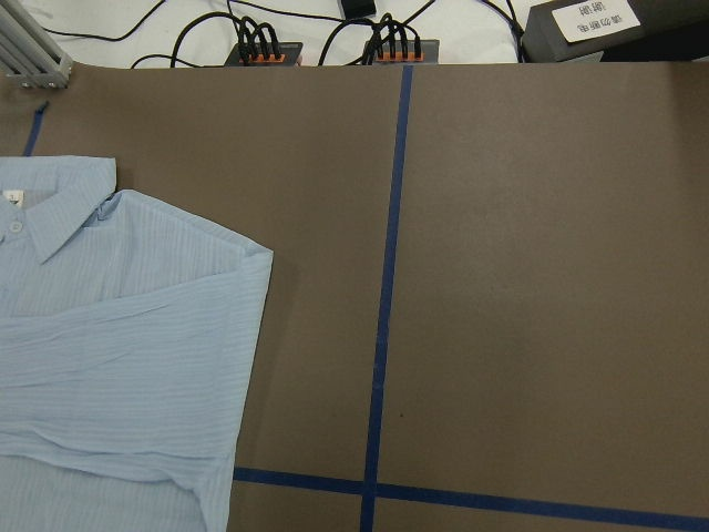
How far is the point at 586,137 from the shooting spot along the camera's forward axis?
47.2 cm

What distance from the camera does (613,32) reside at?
0.55 m

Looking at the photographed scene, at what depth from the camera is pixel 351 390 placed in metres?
0.42

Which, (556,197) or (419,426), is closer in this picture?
(419,426)

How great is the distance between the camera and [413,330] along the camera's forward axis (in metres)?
0.43

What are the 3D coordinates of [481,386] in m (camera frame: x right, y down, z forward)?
(0.101, 0.098, 0.412)

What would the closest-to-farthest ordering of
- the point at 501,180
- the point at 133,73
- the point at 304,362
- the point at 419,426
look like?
the point at 419,426 < the point at 304,362 < the point at 501,180 < the point at 133,73

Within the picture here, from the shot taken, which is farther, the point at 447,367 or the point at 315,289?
the point at 315,289

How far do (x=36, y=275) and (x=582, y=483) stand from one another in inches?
20.39

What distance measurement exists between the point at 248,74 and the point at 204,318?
26.5 cm

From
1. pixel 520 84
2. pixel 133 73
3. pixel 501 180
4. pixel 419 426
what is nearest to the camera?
pixel 419 426

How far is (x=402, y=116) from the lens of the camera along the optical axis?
0.51 meters

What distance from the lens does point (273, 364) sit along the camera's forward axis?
1.451 feet

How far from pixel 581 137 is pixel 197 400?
41.6cm

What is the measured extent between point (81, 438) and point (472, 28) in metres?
0.63

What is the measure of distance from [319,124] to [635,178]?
0.30 meters

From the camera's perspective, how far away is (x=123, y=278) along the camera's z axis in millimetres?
487

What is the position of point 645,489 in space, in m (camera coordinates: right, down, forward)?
(0.212, 0.165, 0.373)

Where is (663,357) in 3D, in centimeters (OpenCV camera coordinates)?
(24.1, 7.3, 40.2)

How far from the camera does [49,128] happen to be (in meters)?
0.56

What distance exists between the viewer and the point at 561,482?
1.253 feet

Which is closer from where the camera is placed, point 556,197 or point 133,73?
point 556,197

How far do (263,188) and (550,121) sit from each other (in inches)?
11.05
